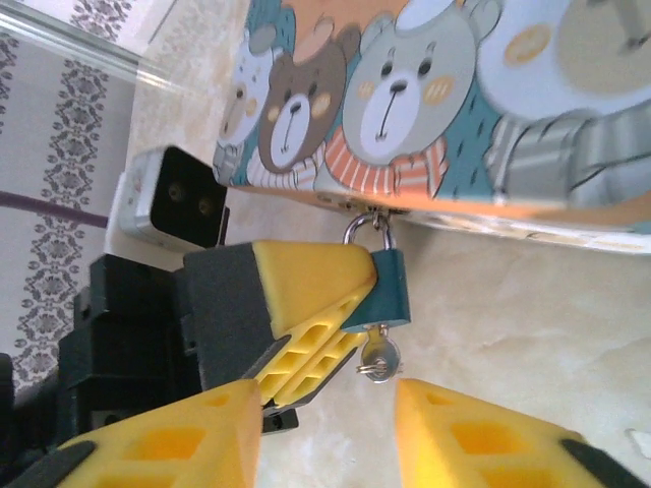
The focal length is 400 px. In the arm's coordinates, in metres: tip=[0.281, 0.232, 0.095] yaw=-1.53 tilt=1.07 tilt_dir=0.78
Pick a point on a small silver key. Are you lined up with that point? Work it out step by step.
Small silver key: pixel (378, 358)
Going straight down, the gripper lands at: (506, 381)
Error right in the image ≈ -0.014 m
Error up in the image ≈ 0.009 m
Image right, in the arm's axes = (cos(yaw), sin(yaw)) = (cos(-1.53), sin(-1.53)) = (0.041, -0.999)
Image up, in the arm's axes = (-sin(yaw), cos(yaw)) = (0.999, 0.041)
Move = error right × image right + error up × image up = -0.014 × (0.041, -0.999) + 0.009 × (0.999, 0.041) = (0.008, 0.014) m
Goal = tip + move = (0.281, 0.232) + (0.008, 0.014) = (0.289, 0.246) m
Length of the move = √(0.008² + 0.014²) = 0.016 m
Lined up (within 0.02 m)? 0.016 < 0.02, so yes
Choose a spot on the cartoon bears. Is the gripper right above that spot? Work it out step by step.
Cartoon bears: pixel (392, 97)
Going straight down, the gripper lands at: (506, 381)
Error right in the image ≈ 0.015 m (measured parallel to the ground, though from here the point appears left of the landing spot)
Error up in the image ≈ 0.078 m
Image right, in the arm's axes = (cos(yaw), sin(yaw)) = (cos(-1.53), sin(-1.53)) = (0.041, -0.999)
Image up, in the arm's axes = (-sin(yaw), cos(yaw)) = (0.999, 0.041)
Move = error right × image right + error up × image up = 0.015 × (0.041, -0.999) + 0.078 × (0.999, 0.041) = (0.079, -0.012) m
Goal = tip + move = (0.281, 0.232) + (0.079, -0.012) = (0.360, 0.220) m
Length of the move = √(0.079² + (-0.012)²) = 0.080 m
Lined up (within 0.02 m)? 0.080 ≥ 0.02, so no
